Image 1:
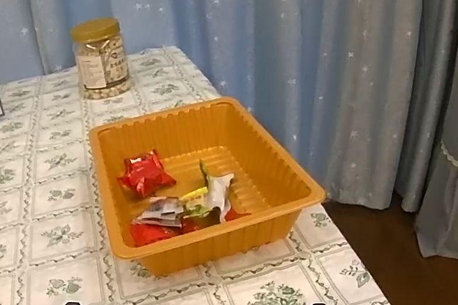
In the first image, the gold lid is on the left.
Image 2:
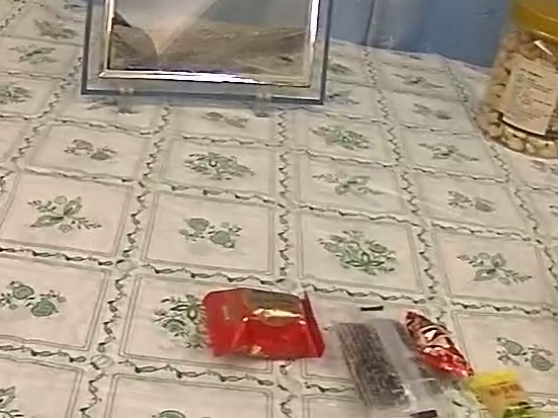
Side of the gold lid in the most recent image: right.
